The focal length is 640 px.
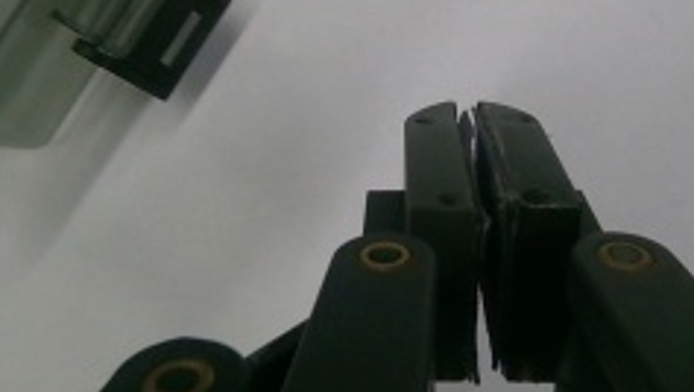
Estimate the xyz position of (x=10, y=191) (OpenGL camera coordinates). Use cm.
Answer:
(-7.5, 0.1, -14.9)

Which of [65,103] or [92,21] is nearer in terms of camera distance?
[92,21]

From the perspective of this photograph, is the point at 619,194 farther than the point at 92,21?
Yes

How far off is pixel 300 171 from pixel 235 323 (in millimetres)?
38

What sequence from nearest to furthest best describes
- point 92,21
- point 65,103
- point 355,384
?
point 355,384 → point 92,21 → point 65,103

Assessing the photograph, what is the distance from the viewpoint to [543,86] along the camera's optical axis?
0.148 m

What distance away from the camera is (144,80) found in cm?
13.2

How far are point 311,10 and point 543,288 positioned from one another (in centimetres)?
9.3

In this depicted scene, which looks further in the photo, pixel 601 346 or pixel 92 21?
pixel 92 21

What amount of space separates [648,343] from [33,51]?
0.104 m

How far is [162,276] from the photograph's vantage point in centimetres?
15.0

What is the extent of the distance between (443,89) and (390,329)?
3.75 inches

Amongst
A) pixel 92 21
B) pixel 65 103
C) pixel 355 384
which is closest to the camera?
pixel 355 384

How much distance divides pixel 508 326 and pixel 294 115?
0.082m

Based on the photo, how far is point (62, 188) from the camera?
0.489 feet

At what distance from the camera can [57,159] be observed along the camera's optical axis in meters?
0.149

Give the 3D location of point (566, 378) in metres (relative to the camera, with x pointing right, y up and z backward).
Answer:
(0.028, -0.023, -0.081)

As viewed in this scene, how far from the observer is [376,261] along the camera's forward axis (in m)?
0.077

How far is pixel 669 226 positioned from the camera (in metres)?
0.149

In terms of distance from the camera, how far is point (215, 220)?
14.9 cm

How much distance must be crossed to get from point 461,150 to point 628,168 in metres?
0.073

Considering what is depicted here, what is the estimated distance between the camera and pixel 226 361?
2.48 inches

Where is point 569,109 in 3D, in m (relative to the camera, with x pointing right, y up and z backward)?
(0.054, 0.021, -0.149)
